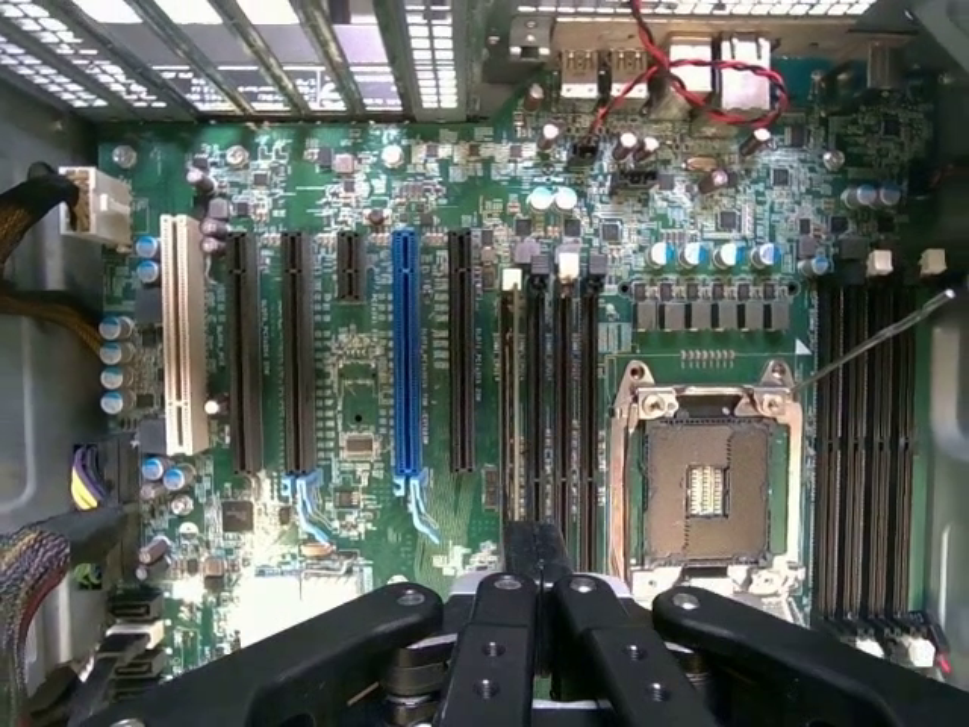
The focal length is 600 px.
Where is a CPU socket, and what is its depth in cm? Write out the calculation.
Position in the image: (704, 485)
Opposite edges: (609, 482), (800, 482)
Size in the image = 800 - 609 = 191 px
Real size ~ 7.6 cm
Distance from the camera = focal length * real size / size in the image = 600 * 7.6 / 191 = 23.9 cm
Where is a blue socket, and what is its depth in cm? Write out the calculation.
Position in the image: (405, 356)
Opposite edges: (405, 227), (408, 480)
Size in the image = sqrt((408 - 405)**2 + (480 - 227)**2) = 253 px
Real size ~ 9.2 cm
Distance from the camera = focal length * real size / size in the image = 600 * 9.2 / 253 = 21.8 cm
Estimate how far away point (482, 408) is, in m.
0.228
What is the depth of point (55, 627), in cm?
21.3
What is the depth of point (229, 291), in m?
0.214
